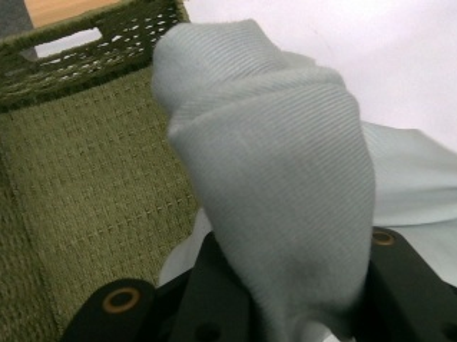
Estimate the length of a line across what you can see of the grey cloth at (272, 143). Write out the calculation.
Real size ≈ 7.1 cm
Edges: (218, 25), (351, 312)
Size in the image = √((351 − 218)² + (312 − 25)²) = 316 px
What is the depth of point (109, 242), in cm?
37.3
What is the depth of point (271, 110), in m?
0.06
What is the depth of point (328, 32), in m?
0.43
